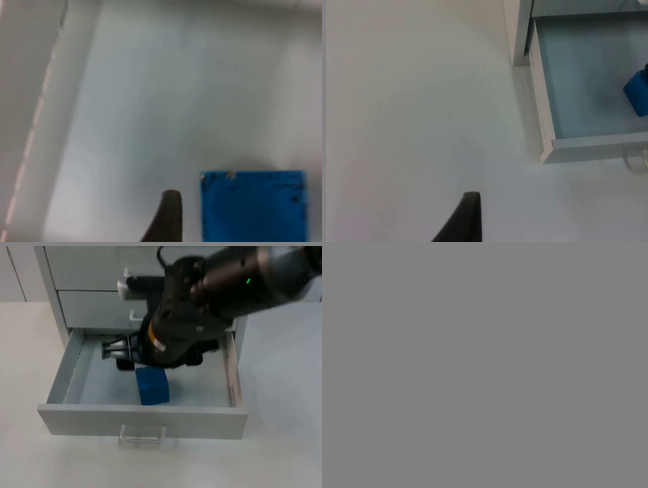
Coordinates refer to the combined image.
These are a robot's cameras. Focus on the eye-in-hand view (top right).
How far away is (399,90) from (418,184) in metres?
0.149

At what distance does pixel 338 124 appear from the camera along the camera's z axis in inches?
17.06

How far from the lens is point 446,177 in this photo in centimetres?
40.0

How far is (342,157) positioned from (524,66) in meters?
0.292

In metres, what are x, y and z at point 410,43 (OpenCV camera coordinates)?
(-0.127, -0.134, 0.502)

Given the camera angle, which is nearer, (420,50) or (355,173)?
(355,173)

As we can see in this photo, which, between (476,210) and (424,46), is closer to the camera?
(476,210)

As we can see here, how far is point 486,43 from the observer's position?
0.502m

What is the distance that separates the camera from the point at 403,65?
1.579 feet

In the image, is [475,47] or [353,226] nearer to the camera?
[353,226]

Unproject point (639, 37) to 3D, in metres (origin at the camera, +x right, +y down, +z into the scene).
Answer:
(0.235, -0.139, 0.488)

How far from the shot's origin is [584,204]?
1.269ft

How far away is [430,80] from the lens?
46.9cm

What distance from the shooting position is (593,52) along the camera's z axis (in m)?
0.477

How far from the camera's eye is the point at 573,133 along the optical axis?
0.424 metres

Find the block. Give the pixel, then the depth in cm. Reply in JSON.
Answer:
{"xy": [638, 93], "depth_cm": 41.9}

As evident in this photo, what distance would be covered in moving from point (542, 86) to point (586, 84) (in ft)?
0.299

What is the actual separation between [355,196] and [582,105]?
0.325 meters
